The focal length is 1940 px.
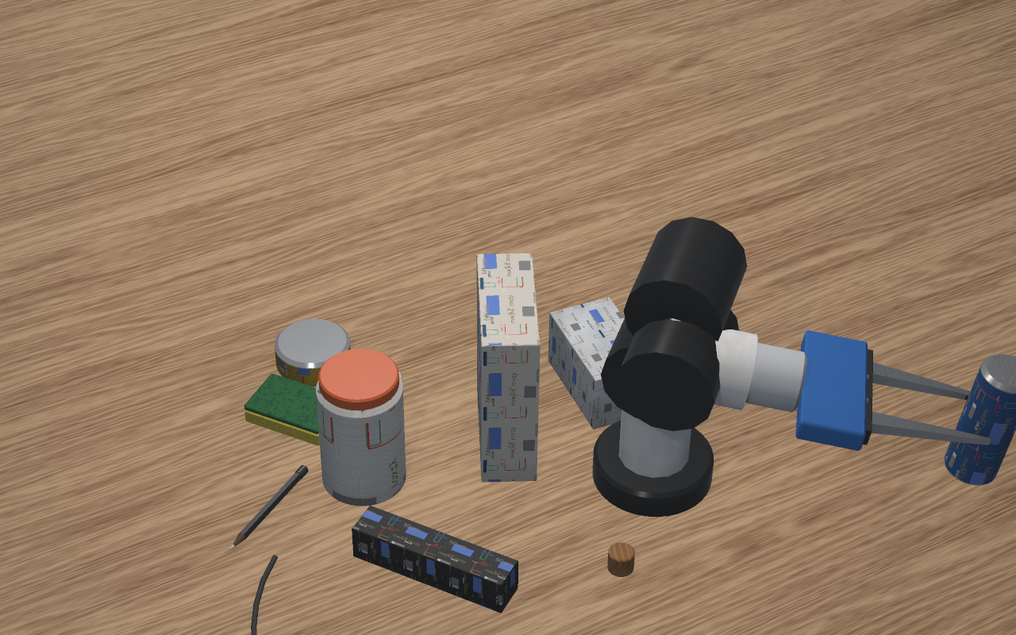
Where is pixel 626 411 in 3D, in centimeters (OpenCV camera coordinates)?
(11.9, 9.5, 194.9)

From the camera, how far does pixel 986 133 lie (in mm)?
2569

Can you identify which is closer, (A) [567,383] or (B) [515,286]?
(B) [515,286]

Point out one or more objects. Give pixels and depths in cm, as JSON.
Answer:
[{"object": "box", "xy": [507, 367], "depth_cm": 195.5}, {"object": "cylinder", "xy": [621, 559], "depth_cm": 194.2}]

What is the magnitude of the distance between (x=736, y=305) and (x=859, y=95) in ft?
1.628

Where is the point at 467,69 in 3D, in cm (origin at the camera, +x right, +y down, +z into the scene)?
(-5.7, -34.3, 267.8)

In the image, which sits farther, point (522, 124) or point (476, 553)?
point (522, 124)

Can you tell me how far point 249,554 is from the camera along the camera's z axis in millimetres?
1977

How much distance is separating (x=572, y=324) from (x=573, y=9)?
798mm

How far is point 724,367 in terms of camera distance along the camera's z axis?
1.846 m

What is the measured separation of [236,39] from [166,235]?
456 mm

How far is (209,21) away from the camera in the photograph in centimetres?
276.8

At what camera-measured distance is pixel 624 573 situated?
1.953m

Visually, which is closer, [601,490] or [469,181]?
[601,490]

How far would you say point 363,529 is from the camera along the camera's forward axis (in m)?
1.948

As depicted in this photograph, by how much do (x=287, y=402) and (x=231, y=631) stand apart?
308 mm

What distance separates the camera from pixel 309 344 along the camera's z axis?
2.175 metres

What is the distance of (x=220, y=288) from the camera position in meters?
2.306
